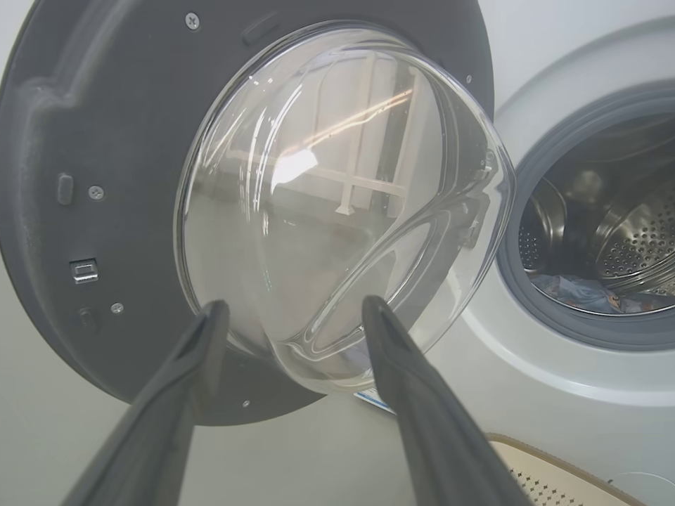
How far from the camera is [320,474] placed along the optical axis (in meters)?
0.53

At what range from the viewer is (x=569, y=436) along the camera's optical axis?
532mm

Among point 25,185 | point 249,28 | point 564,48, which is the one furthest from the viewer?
point 564,48

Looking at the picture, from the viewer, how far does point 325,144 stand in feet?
0.69

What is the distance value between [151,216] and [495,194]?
0.27 meters

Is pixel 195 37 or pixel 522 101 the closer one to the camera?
pixel 195 37

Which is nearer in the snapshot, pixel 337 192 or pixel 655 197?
pixel 337 192

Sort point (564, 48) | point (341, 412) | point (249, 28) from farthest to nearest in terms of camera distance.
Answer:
point (341, 412)
point (564, 48)
point (249, 28)

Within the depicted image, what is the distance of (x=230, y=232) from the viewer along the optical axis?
0.20m

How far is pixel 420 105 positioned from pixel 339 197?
9.5 cm

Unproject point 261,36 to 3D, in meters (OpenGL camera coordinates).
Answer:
(-0.042, 0.121, -0.184)

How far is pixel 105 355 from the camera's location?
18.2 cm

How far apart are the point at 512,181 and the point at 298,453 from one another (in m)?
0.51

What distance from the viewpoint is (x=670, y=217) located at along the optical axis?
648 millimetres

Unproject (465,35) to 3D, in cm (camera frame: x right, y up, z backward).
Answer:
(10.9, 18.5, -29.3)

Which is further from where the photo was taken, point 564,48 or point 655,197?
point 655,197

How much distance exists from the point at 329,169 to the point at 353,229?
4.6 cm

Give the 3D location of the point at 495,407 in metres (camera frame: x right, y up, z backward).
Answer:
(0.247, -0.243, -0.563)

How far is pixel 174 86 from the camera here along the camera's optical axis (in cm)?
16.3

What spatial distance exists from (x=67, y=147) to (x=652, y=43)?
52.0 cm

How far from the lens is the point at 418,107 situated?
0.25m

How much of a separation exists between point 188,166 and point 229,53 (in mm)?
65

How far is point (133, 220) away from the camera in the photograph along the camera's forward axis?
6.77 inches
